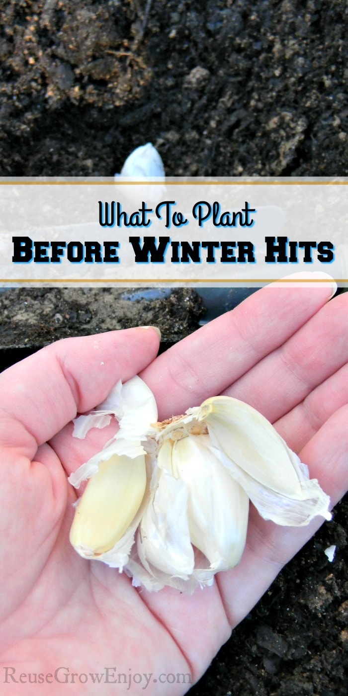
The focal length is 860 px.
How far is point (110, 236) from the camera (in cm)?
33.4
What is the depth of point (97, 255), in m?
0.328
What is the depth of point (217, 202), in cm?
34.1
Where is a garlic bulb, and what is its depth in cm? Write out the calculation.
Location: (184, 487)
Edges: (77, 504), (307, 473)
Size in the image = √((307 - 77)² + (504 - 473)²) = 232 px
True size ≈ 6.8 cm
Depth = focal length · true size / size in the image = 860 · 6.8 / 232 = 25.2 cm
